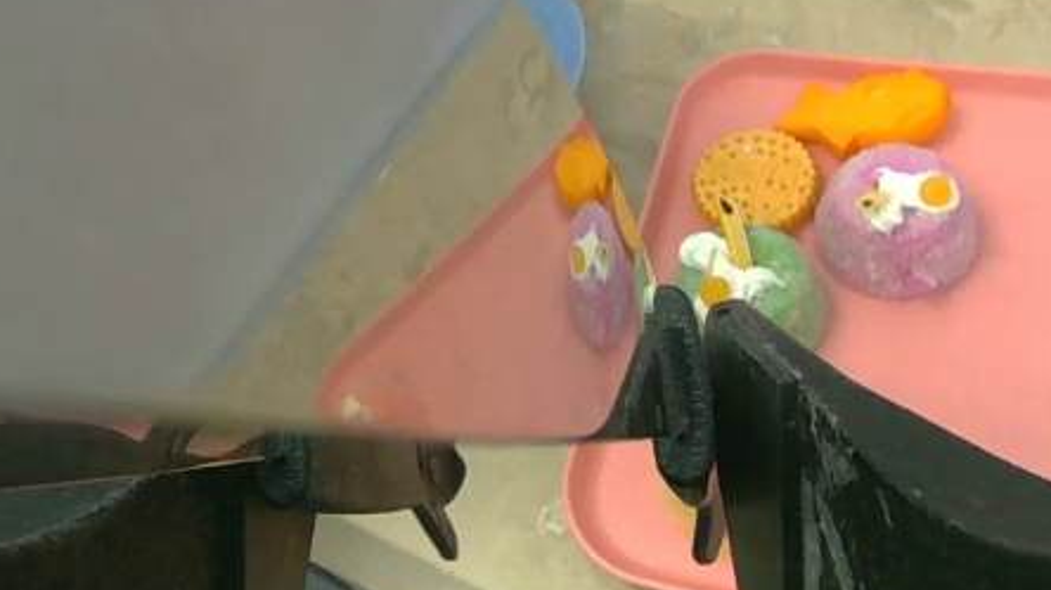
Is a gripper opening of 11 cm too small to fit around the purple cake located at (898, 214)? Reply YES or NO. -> NO
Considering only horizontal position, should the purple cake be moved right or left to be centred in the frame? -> Left
